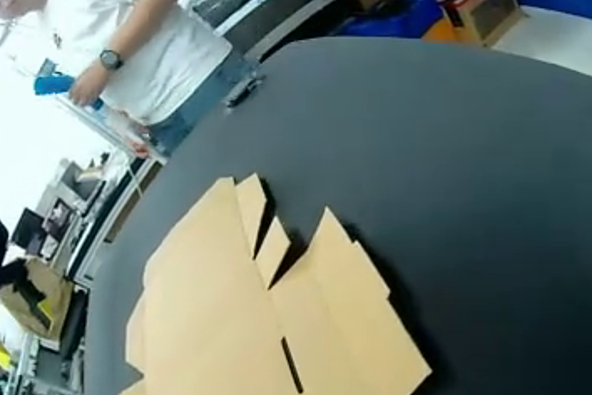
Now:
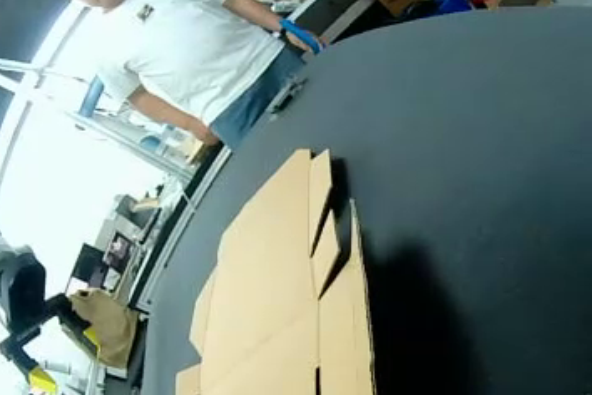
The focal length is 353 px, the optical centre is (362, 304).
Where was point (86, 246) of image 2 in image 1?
[27, 211]
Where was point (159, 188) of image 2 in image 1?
[104, 156]
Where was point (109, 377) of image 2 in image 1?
[42, 349]
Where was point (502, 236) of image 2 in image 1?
[424, 291]
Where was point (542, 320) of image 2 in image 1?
[447, 369]
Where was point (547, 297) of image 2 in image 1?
[454, 351]
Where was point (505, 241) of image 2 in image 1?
[426, 296]
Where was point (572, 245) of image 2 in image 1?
[482, 309]
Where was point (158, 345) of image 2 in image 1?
[99, 331]
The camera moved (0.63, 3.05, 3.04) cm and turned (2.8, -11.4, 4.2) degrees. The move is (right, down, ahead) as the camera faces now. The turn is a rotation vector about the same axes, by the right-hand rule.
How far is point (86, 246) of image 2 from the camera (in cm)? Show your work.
Match in image 1: (27, 211)
Lens distortion: too large to triangulate
Depth ≈ 245.4 cm
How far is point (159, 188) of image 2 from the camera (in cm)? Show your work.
Match in image 1: (104, 156)
Lens distortion: too large to triangulate
Depth ≈ 250.1 cm
